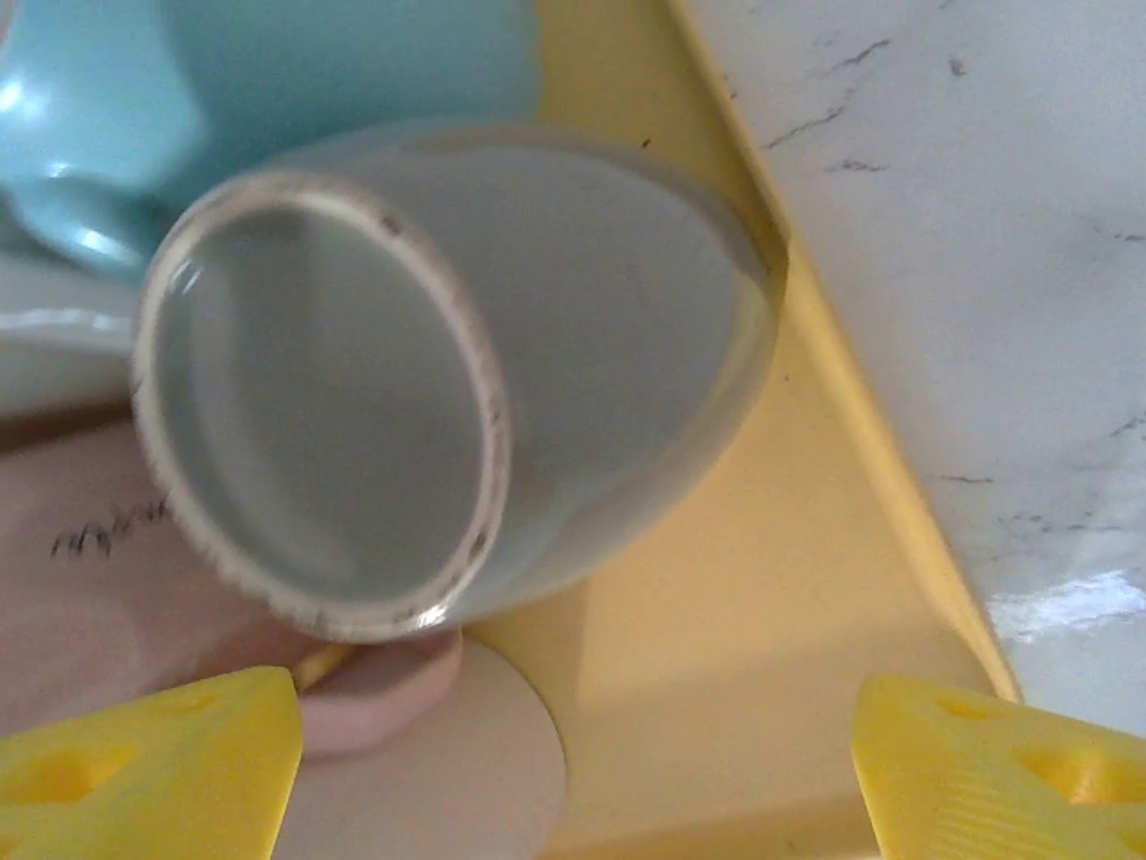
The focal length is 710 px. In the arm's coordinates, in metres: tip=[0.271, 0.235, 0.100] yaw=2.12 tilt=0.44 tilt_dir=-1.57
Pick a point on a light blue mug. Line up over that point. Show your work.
Light blue mug: at (269, 90)
Where the gripper would land: (709, 519)
Error right in the picture ≈ -0.050 m
Error up in the picture ≈ 0.082 m
Picture right, in the arm's axes = (cos(yaw), sin(yaw)) = (cos(2.12), sin(2.12)) = (-0.522, 0.853)
Picture up, in the arm's axes = (-sin(yaw), cos(yaw)) = (-0.853, -0.522)
Move = error right * picture right + error up * picture up = -0.050 * (-0.522, 0.853) + 0.082 * (-0.853, -0.522) = (-0.044, -0.085) m
Target = tip + move = (0.271, 0.235) + (-0.044, -0.085) = (0.227, 0.150) m
Length of the move = sqrt((-0.044)^2 + (-0.085)^2) = 0.096 m
Lined up already (within 0.02 m)? 0.096 >= 0.02, so no
